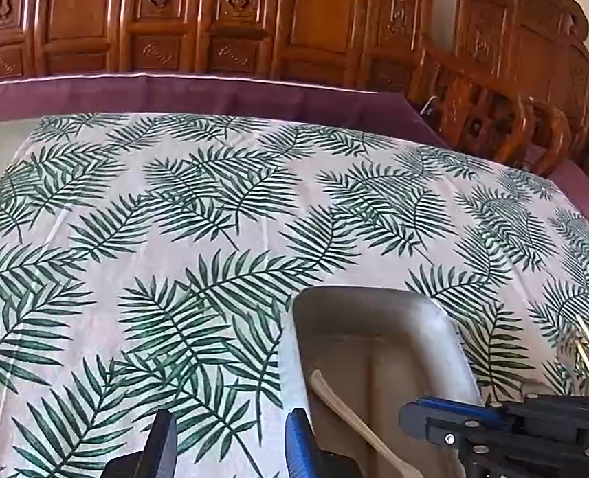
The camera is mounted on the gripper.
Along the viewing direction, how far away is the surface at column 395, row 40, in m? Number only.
1.221

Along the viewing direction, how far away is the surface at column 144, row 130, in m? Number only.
0.552

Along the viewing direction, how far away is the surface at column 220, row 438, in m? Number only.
0.242

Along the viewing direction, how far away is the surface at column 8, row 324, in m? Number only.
0.268

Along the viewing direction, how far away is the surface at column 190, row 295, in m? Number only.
0.332

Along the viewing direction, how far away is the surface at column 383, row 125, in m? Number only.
1.064

